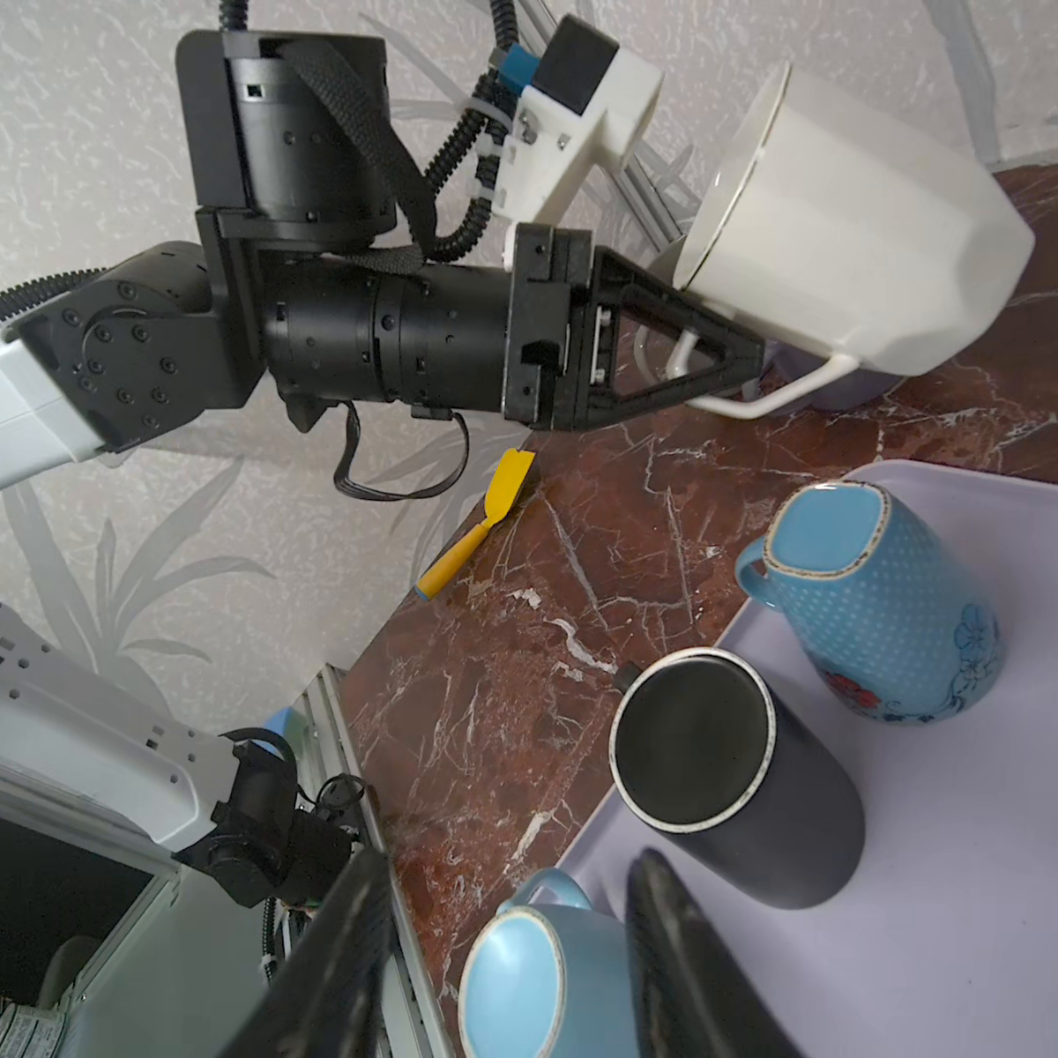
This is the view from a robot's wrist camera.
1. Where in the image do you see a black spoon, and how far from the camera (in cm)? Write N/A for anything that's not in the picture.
N/A
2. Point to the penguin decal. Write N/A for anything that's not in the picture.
N/A
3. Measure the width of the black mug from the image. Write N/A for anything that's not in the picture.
7 cm
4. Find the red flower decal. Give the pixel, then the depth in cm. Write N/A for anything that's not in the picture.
(853,692), 29 cm
